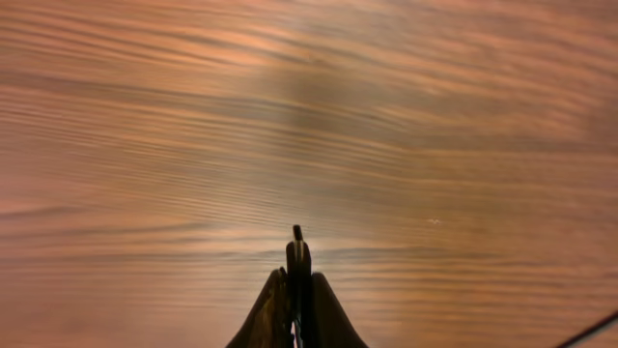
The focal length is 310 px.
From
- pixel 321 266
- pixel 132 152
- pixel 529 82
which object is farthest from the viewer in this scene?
pixel 321 266

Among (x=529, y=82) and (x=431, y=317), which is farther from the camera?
(x=431, y=317)

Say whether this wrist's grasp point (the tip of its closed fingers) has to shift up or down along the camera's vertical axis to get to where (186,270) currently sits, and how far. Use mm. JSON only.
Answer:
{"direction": "down", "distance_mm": 43}

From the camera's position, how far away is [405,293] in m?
0.245

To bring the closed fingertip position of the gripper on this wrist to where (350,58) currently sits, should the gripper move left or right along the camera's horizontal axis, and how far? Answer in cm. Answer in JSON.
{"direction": "right", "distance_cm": 2.7}

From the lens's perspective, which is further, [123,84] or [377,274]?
[377,274]

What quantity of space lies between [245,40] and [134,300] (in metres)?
0.226

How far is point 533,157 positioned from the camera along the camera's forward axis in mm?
208

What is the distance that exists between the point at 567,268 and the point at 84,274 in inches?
14.87

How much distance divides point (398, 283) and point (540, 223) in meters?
0.110

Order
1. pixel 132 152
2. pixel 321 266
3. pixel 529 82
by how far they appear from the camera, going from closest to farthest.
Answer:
pixel 529 82 < pixel 132 152 < pixel 321 266

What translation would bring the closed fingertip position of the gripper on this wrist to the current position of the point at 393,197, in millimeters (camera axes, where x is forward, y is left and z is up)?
(126, -62, 17)

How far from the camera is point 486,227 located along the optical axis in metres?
0.225

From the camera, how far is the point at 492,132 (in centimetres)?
20.4

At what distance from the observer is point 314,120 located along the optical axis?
0.675 feet

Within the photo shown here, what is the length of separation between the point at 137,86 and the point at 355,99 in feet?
0.468

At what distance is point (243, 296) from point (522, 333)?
0.755ft

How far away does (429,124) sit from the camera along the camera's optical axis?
203mm

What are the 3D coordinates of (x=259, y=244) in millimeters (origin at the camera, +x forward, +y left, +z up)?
(237, 35, -54)

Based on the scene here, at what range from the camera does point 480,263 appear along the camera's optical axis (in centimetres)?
23.4

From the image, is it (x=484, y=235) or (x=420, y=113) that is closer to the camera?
(x=420, y=113)

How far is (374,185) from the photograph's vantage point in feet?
0.716

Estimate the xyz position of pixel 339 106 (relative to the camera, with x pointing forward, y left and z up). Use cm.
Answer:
(20.2, -2.2, 4.2)

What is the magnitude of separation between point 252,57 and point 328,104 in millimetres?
56

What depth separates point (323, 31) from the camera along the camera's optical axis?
0.189m

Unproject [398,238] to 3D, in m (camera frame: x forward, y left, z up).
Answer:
(0.230, -0.068, -0.049)

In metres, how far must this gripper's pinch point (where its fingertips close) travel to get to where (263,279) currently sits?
0.163
